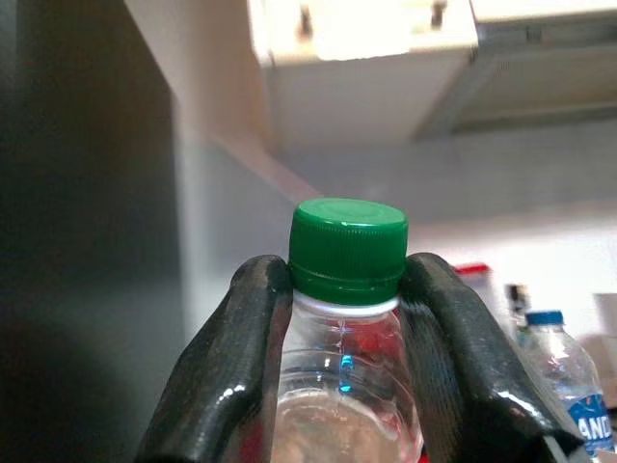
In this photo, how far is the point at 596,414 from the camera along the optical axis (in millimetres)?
317

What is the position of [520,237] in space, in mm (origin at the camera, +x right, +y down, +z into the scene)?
(438, 14, 827)

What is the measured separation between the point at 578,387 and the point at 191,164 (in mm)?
727

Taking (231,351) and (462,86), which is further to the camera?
(462,86)

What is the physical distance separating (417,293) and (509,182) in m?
0.877

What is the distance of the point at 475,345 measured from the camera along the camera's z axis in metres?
0.061

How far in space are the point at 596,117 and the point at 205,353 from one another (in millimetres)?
1005

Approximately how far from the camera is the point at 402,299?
0.092 meters

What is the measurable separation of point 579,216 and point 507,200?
0.164 m

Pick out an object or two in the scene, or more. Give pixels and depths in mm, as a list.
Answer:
- green-capped bottle [347,319]: 90 mm

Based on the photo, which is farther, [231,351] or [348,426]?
[348,426]

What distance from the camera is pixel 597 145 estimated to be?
2.906ft

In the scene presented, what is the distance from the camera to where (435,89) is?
623 mm

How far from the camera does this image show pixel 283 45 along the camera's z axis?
512 mm

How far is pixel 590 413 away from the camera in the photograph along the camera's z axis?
31.6cm

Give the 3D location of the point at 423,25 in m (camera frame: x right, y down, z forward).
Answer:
(0.147, -0.273, 0.519)

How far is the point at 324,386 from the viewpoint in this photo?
0.109 meters

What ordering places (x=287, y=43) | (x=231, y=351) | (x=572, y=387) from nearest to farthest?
(x=231, y=351), (x=572, y=387), (x=287, y=43)
